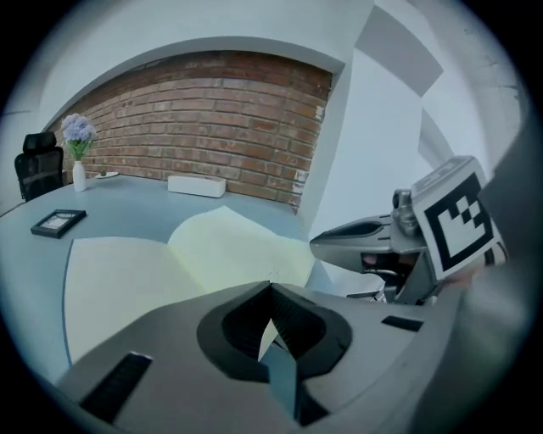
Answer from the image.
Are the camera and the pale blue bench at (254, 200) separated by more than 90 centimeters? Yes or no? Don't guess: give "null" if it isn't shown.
No
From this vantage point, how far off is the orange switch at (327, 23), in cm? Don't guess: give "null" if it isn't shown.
null
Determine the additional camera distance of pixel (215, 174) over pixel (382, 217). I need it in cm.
The depth gap between pixel (382, 217) and the farther pixel (215, 174) is 41.0 centimeters.
